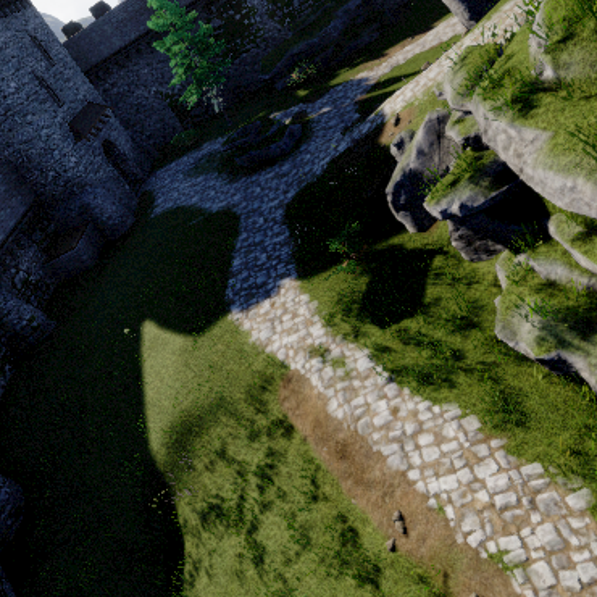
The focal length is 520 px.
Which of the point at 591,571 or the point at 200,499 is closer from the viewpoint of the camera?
the point at 591,571

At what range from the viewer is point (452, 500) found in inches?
406

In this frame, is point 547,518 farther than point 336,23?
No

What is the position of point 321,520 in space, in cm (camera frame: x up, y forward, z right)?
(-481, 1238, 42)

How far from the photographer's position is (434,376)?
476 inches

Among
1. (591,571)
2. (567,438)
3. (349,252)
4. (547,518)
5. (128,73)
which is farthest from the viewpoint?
(128,73)

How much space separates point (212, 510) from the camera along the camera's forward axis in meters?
14.6

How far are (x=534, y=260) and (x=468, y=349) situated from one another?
241cm

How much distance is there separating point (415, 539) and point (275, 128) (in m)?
20.6

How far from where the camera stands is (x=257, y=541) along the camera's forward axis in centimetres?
1319

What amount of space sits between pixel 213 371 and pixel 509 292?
9085 millimetres

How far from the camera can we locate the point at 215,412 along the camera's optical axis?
52.7 ft

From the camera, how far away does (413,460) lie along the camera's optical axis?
36.7 feet

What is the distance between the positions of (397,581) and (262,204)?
50.8 feet

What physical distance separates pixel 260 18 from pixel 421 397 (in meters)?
34.0

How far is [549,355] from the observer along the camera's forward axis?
10.7 metres

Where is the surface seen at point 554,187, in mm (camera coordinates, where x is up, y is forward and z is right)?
(1942, 9045, 4263)

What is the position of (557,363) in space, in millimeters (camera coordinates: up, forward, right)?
(-1132, 10701, 4861)

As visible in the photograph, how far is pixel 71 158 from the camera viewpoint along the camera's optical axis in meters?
27.6

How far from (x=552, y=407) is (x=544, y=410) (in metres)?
0.15

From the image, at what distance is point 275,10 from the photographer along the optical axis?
118ft

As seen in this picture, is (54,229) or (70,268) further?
(54,229)

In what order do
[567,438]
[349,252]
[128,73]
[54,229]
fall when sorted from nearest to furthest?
1. [567,438]
2. [349,252]
3. [54,229]
4. [128,73]
